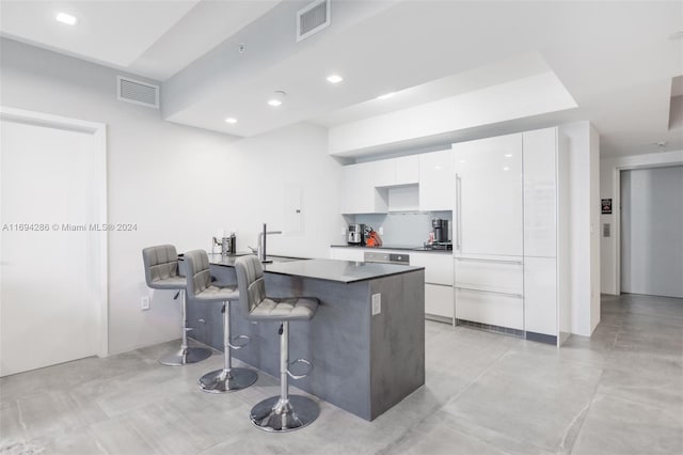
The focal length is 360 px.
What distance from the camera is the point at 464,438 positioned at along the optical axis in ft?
6.84

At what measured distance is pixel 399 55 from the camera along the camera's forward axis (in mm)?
2328

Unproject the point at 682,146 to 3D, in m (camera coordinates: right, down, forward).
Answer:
(4.95, -1.17, 5.16)

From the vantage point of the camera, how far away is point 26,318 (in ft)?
10.2

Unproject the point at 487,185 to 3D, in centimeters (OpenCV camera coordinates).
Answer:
(165, -48, 403)

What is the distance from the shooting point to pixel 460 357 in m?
3.35

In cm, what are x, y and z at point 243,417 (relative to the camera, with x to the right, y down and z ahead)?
(-64, 124, 233)

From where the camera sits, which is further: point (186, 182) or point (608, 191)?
point (608, 191)

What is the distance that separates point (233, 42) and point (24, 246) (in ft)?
8.27

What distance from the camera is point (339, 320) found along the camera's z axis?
2.42 meters

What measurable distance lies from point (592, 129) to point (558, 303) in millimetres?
2006

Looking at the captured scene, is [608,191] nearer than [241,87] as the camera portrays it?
No

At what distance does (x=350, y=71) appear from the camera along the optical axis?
258cm

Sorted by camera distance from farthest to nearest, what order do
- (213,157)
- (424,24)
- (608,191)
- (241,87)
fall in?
(608,191)
(213,157)
(241,87)
(424,24)

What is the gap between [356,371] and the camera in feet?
7.62

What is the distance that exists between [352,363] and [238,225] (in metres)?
2.70

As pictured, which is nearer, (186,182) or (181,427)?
(181,427)

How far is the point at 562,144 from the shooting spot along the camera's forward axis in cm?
381

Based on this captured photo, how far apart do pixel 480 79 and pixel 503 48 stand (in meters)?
1.60

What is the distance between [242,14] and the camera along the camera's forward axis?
2643mm

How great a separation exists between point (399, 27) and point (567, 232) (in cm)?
308

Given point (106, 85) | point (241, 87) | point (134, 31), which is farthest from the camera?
point (106, 85)

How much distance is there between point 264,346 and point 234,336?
47 cm
